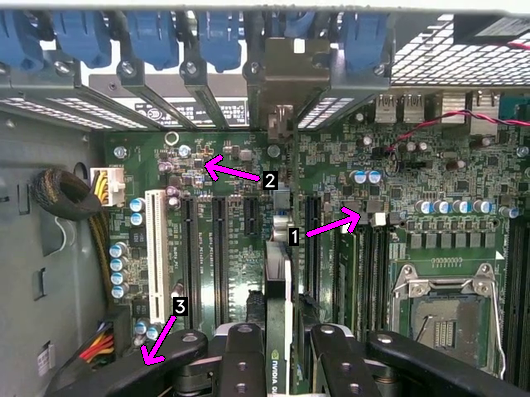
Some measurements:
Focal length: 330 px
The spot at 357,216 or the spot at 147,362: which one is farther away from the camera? The spot at 357,216.
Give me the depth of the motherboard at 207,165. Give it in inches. 8.5 in.
